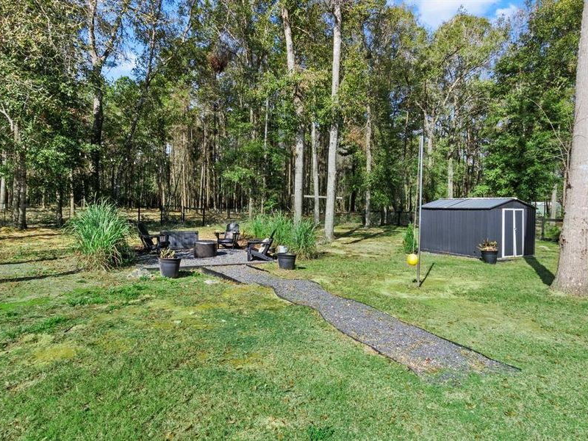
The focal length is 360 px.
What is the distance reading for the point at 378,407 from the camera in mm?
2519

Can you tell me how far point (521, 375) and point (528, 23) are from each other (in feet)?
77.3

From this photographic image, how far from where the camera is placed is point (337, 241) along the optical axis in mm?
14394

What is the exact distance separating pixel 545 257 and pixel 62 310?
483 inches

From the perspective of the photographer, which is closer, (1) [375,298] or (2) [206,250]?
(1) [375,298]

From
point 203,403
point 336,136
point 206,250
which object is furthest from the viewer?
point 336,136

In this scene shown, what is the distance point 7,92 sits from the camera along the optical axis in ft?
22.1

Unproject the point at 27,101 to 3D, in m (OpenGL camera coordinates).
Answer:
(-5.03, 2.25, -6.69)

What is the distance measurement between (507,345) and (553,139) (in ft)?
52.1

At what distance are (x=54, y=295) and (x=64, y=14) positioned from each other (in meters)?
4.68

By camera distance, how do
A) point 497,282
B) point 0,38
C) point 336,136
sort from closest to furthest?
1. point 0,38
2. point 497,282
3. point 336,136

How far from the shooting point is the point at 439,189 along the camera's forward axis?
2359 centimetres

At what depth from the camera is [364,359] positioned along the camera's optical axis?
129 inches

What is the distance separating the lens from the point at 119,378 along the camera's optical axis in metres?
2.76

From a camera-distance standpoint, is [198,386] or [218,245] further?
[218,245]

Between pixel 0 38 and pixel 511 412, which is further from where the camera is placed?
pixel 0 38

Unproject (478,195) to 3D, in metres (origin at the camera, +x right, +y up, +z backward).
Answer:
(9.33, 1.25, -18.45)

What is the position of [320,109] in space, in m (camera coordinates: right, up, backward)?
(1.02, 4.25, -13.89)

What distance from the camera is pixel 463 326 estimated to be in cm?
435

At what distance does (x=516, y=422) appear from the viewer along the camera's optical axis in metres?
2.41

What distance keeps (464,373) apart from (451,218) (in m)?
9.38

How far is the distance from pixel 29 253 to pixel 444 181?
21.3 m

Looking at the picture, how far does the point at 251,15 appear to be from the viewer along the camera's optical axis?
18.4 meters
